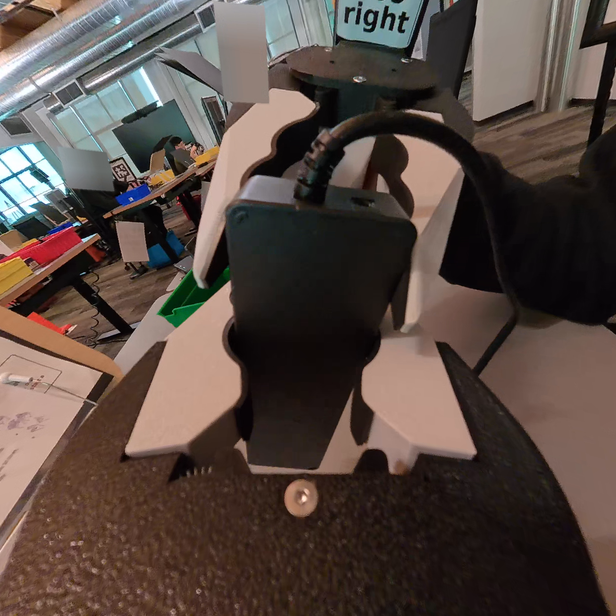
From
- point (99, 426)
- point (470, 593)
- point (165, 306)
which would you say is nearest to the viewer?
point (470, 593)

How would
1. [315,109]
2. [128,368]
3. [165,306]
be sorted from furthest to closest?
1. [128,368]
2. [165,306]
3. [315,109]

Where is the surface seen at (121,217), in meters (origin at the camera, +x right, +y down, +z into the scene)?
(-2.122, -1.027, 3.095)

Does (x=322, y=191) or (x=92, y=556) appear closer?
(x=92, y=556)

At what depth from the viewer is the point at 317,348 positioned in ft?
0.305

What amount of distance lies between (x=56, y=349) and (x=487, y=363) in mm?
483

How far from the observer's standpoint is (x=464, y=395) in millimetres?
75

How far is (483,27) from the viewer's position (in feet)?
9.274

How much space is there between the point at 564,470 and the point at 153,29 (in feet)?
23.755

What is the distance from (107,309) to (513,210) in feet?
8.614

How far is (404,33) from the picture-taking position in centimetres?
14.1

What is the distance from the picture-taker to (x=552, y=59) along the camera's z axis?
275.3 centimetres

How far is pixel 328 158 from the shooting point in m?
0.061

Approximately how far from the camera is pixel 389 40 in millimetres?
145

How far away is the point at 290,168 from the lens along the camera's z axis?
0.126m

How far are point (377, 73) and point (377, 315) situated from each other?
12.1cm

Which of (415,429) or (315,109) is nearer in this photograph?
(415,429)

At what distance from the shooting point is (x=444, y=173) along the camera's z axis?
0.305 ft

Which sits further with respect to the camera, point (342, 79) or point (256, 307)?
point (342, 79)

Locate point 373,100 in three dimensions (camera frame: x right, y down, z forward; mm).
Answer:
(30, -95, 127)

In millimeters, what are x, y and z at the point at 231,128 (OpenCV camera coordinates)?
(-28, -66, 101)

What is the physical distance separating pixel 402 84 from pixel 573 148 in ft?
9.944

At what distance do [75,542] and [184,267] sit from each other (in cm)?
87.2
